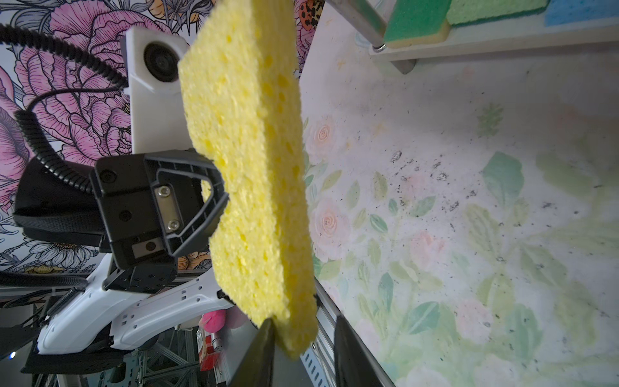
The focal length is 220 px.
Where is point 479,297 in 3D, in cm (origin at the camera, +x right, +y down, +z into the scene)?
(18.0, 8.8, 22.1)

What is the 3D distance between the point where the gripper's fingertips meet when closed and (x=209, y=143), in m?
0.090

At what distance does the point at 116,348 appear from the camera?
13.72 inches

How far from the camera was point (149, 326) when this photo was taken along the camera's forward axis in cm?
34.9

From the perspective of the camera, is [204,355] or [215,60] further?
[204,355]

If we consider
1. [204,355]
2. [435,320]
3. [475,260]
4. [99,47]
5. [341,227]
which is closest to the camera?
[475,260]

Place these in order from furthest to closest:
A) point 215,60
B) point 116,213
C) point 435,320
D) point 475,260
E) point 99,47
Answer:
point 99,47
point 435,320
point 475,260
point 116,213
point 215,60

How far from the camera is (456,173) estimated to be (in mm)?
251

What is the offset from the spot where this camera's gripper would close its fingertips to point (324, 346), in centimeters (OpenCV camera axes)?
(3.8, 17.9, 28.3)

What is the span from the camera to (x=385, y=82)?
13.71 inches

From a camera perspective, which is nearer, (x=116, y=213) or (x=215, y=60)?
(x=215, y=60)

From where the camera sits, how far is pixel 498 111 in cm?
22.8

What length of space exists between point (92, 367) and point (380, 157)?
53.0 cm

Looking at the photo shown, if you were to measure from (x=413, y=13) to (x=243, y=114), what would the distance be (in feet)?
0.854

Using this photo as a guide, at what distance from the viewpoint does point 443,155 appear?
0.868 ft

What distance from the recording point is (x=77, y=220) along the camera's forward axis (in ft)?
0.579

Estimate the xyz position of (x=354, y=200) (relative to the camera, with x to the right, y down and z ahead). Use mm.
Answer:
(86, -6, 367)

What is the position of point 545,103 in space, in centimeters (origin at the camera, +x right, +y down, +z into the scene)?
(22.5, -8.9, 20.2)

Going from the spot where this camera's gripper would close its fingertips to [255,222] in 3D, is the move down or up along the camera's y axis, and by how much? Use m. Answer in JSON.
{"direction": "up", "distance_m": 0.044}

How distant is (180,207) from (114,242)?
4.6 cm

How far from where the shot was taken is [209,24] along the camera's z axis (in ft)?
0.262

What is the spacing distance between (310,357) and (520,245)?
353 mm

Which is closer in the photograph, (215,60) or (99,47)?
(215,60)

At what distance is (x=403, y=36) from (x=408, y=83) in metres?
0.089

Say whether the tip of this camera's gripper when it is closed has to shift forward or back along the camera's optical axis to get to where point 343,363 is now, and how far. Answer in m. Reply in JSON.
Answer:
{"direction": "back", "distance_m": 0.025}

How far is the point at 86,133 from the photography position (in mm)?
452

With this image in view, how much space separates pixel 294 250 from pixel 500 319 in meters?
0.244
